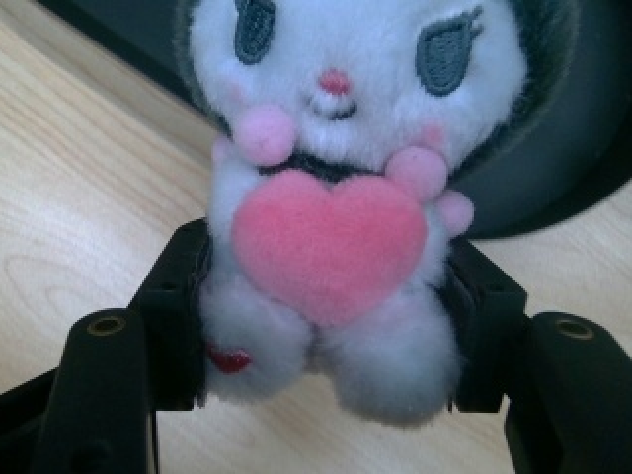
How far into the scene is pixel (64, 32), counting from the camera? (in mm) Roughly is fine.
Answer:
about 166 mm
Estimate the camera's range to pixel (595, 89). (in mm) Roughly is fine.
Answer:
about 173 mm
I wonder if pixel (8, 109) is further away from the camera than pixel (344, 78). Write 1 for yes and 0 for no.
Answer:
1
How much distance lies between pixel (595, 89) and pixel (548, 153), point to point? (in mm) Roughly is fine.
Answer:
about 30 mm
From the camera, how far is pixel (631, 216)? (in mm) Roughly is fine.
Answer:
about 175 mm
